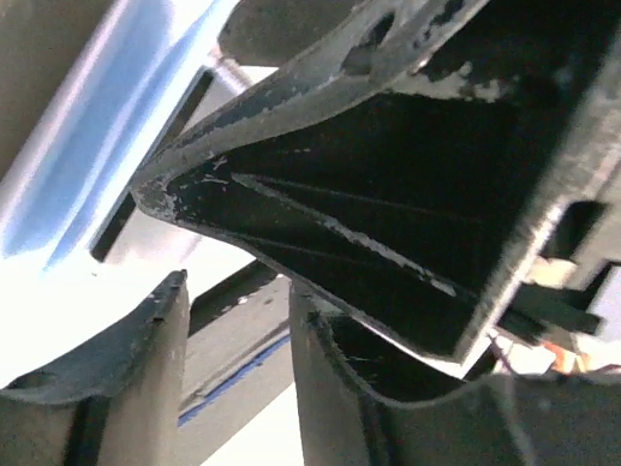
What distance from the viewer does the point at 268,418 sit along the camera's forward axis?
0.389 m

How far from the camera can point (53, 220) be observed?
174 millimetres

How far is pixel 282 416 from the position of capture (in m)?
0.406

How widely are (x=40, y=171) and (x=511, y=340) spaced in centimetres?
32.0

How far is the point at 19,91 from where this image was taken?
0.151 m

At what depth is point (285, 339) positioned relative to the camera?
1.172 ft

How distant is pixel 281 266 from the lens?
0.118m

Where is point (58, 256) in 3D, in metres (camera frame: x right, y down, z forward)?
(-0.094, 0.009, 0.183)

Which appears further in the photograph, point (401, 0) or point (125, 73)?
point (125, 73)

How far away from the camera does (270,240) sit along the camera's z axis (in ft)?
0.386

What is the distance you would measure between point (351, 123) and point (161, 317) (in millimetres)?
54

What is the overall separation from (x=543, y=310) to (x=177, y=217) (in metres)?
0.295

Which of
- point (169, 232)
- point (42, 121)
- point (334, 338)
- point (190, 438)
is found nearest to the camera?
point (334, 338)

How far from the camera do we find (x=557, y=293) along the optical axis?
0.354 meters

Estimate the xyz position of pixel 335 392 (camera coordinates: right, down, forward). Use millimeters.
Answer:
(4, 25, 82)

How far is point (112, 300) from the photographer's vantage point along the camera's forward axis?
220 millimetres

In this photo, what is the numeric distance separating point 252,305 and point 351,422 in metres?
0.245

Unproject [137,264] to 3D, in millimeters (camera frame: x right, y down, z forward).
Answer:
(-73, 14, 212)

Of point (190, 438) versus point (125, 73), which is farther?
point (190, 438)

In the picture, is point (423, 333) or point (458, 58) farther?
point (423, 333)

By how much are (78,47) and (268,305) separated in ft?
0.665

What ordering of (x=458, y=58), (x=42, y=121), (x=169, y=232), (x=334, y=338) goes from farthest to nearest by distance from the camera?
(x=169, y=232), (x=42, y=121), (x=334, y=338), (x=458, y=58)

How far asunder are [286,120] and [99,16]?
115mm
